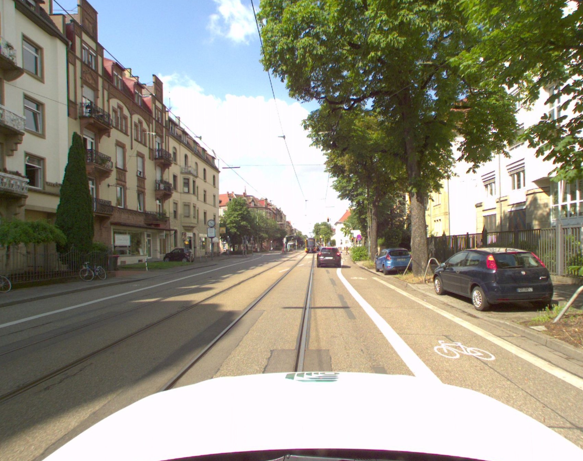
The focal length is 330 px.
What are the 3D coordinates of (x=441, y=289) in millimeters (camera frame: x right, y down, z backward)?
(4731, 1824, -10148)

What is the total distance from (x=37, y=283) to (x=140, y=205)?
21.9 meters

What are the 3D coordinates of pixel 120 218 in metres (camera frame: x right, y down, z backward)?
(-15.13, -1.01, -30.62)

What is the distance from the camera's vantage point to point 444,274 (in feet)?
32.1

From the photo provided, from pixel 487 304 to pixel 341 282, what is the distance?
6605 millimetres

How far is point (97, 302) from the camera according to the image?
10316 millimetres

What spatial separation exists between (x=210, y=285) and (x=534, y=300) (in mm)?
11014

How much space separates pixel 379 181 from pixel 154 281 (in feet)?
53.5

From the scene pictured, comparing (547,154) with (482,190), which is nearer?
(547,154)

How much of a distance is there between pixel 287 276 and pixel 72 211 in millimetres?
11176

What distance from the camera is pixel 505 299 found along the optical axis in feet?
23.9

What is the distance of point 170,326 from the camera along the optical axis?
6.59 meters

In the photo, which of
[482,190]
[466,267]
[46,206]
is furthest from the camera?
[482,190]

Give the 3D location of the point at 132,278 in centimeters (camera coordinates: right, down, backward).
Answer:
(-870, 266, -1869)

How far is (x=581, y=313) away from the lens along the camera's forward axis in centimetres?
580

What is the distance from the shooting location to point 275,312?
25.1 feet

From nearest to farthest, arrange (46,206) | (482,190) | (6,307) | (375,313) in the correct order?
(375,313)
(6,307)
(46,206)
(482,190)

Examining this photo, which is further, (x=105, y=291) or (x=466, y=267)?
(x=105, y=291)

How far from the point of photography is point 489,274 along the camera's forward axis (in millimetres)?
7529

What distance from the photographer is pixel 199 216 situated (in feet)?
167

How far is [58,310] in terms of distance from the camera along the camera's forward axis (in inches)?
357

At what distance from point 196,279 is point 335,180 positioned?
871 inches

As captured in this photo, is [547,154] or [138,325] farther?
[138,325]
